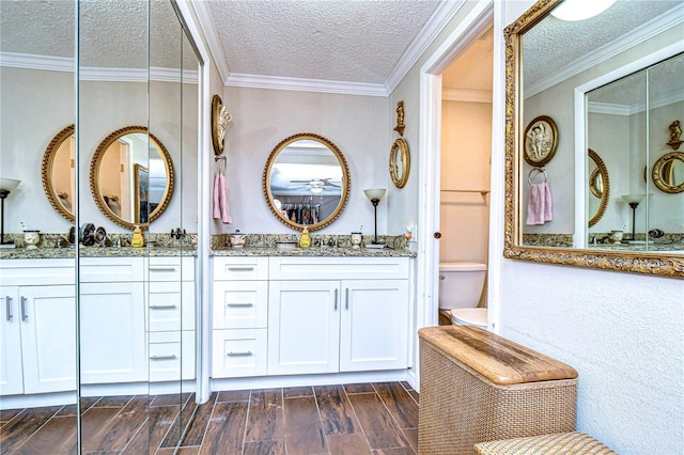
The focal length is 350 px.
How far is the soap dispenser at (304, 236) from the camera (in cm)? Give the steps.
Edge pixels: (305, 225), (304, 248)
True span ≈ 19.1 cm
Apparent span = √((305 − 304)² + (248 − 225)²) = 23 px
Distance from the camera = focal length × true span ÷ apparent span = 350 × 19.1 ÷ 23 = 290.7 cm
